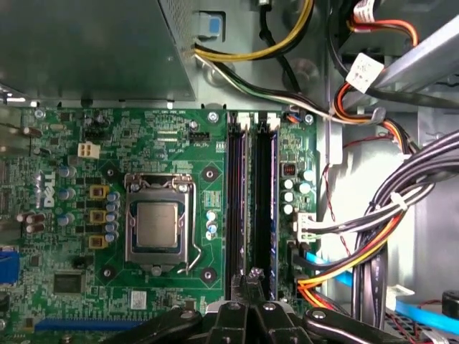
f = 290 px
From the camera's view, would pushing the white tag at pixel (366,69) on its left side make it slide toward the square metal processor socket?

no

If this image were projected onto a thin translucent screen, which side of the white tag at pixel (366,69) would the square metal processor socket seem to be on, right or left, to someone standing behind the screen?

right

If fog creeps into the image from the top edge, which of the square metal processor socket or the white tag at pixel (366,69) is swallowed first?

the white tag

At a constant speed, which of the square metal processor socket or the white tag at pixel (366,69) would the camera reach sooner if heading straight for it?

the white tag

Suppose the white tag at pixel (366,69) and the square metal processor socket traded spots. Would the white tag at pixel (366,69) then be nearer the camera than the square metal processor socket?

no

